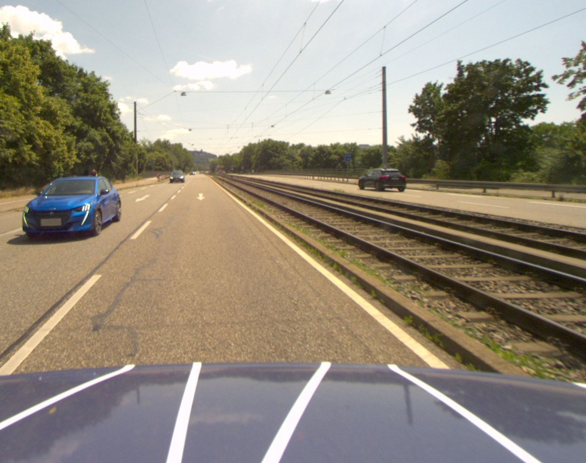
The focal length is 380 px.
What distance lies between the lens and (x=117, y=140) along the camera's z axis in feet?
119

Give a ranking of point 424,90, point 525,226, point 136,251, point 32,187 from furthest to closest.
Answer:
point 424,90 → point 32,187 → point 525,226 → point 136,251

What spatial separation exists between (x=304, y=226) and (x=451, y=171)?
27.9m

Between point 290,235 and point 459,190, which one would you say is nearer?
point 290,235

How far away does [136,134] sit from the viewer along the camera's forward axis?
53.3 meters

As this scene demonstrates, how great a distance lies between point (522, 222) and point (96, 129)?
1310 inches

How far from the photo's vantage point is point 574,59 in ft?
99.7

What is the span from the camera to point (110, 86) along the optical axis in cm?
3617

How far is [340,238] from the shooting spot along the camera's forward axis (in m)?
8.87

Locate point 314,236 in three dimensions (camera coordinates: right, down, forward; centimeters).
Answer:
(38, 10, 954)

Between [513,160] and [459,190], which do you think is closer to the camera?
[459,190]

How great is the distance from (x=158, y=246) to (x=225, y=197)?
1382cm

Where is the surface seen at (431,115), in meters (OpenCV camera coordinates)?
(13.37, -12.00, 42.08)

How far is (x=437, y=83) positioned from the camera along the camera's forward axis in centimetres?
4329

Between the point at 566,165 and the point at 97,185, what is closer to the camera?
the point at 97,185

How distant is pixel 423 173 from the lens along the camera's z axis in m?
39.5

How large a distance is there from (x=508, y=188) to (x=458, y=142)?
11.1 metres

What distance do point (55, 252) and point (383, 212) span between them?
10.2 m

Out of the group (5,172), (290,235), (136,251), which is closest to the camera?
(136,251)

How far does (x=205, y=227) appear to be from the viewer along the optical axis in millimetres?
10669

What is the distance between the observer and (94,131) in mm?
31656

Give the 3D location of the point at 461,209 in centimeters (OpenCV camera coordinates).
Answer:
(632, -104, 1734)

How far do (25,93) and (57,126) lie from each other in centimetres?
334
